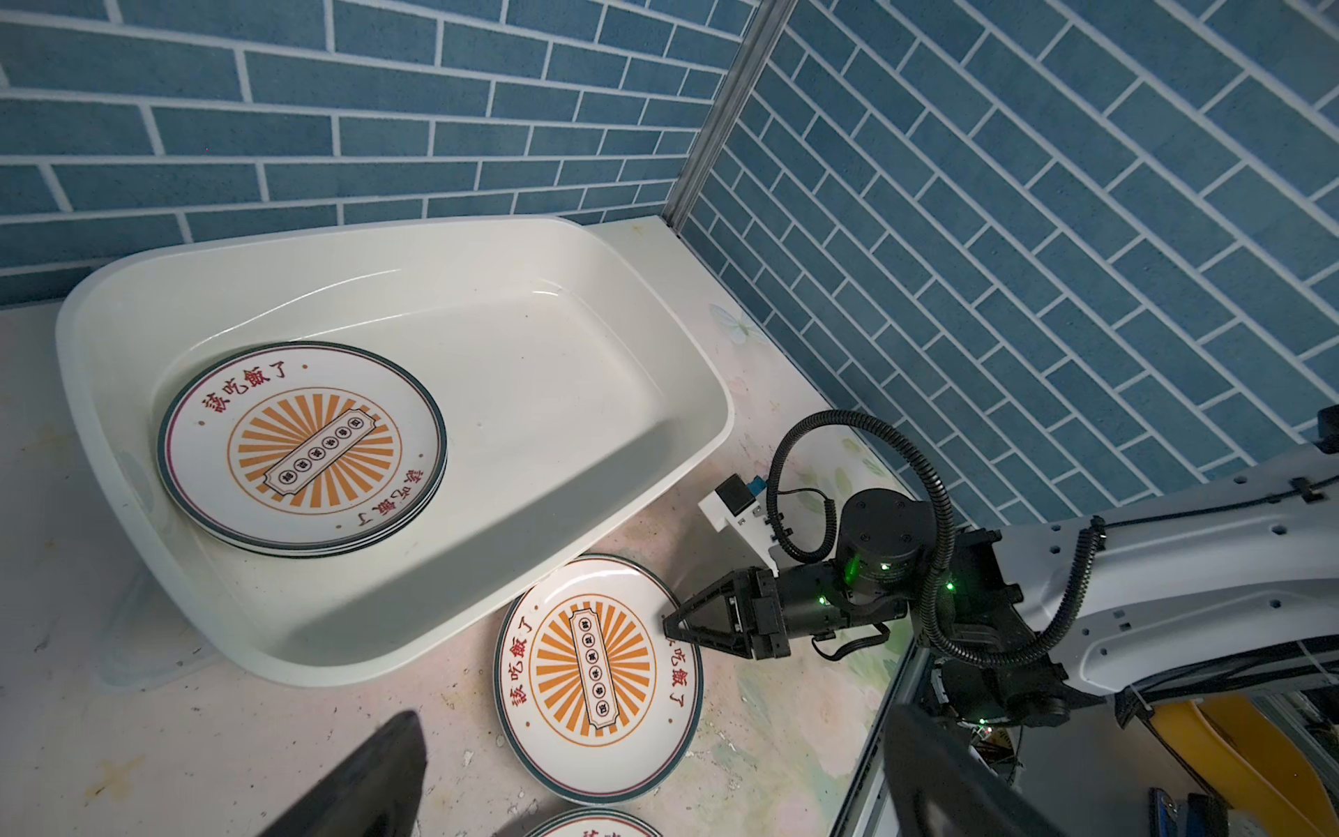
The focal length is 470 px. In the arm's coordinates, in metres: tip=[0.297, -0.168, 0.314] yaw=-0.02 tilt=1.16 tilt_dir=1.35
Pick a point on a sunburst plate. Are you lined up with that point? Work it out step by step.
Sunburst plate: pixel (598, 677)
Spot straight below the gripper: (455, 811)
Offset right in the image ≈ 0.094 m
Offset up in the image ≈ 0.087 m
Image right, in the arm's axes = (cos(yaw), sin(yaw)) = (cos(-0.02), sin(-0.02)) = (1.000, -0.020)
Image up, in the arm's axes = (-sin(yaw), cos(yaw)) = (0.020, 1.000)
Move = offset right * image right + offset up * image up = 0.094 * (1.000, -0.020) + 0.087 * (0.020, 1.000) = (0.096, 0.085) m
New position = tip + move = (0.297, -0.168) + (0.096, 0.085) = (0.393, -0.083) m
Length of the move = sqrt(0.096^2 + 0.085^2) = 0.128 m
Lined up (within 0.02 m)? 0.128 >= 0.02, so no
